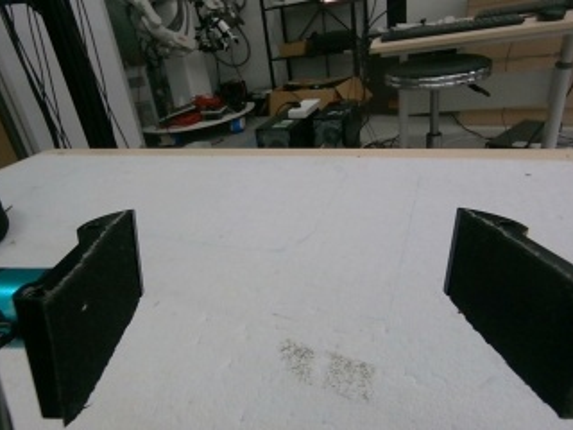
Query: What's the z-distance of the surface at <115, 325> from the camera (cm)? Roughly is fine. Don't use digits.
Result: Eight centimetres
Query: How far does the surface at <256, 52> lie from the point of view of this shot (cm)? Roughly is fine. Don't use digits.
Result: Three hundred twenty-seven centimetres
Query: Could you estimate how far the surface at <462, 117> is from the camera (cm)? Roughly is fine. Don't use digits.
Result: Two hundred forty-two centimetres
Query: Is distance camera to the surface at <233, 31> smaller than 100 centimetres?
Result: No
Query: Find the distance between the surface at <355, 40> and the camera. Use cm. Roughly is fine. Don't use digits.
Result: Two hundred ninety centimetres
